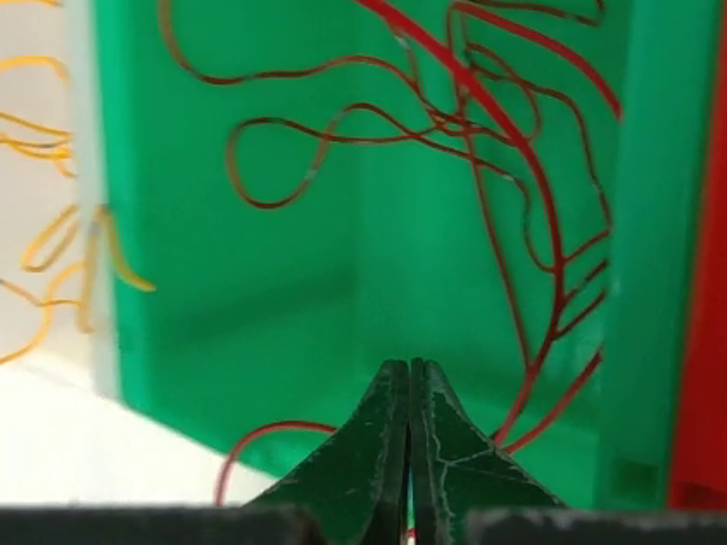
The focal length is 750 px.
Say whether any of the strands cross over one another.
Yes, several do.
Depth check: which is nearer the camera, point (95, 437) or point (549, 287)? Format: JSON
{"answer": "point (549, 287)"}
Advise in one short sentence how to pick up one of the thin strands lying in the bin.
Pinch one strand gently and lift it slowly so it comes free of the others without snagging.
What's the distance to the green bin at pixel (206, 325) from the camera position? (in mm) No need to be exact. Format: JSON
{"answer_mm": 175}
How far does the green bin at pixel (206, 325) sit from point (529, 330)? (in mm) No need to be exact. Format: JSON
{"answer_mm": 80}
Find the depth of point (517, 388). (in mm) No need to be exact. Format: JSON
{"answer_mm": 195}
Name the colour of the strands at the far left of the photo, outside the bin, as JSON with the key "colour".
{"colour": "yellow"}
